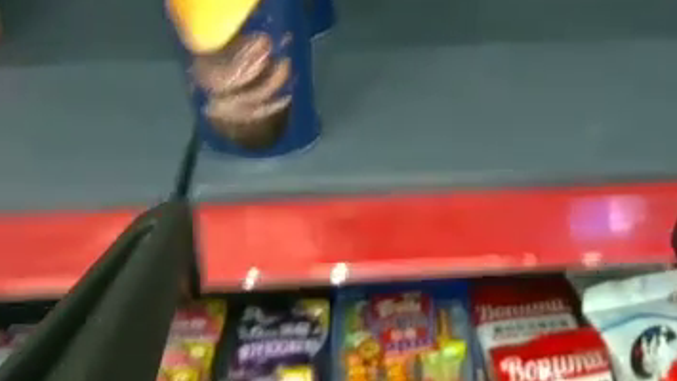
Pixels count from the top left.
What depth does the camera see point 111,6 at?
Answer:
47.8 cm
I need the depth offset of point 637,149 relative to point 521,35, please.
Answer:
-10.3 cm
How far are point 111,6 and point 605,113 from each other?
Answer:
35.0 cm
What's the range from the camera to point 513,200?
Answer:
30.3 cm
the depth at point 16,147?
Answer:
35.7 cm
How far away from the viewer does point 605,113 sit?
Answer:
34.8 cm
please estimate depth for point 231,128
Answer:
31.4 cm
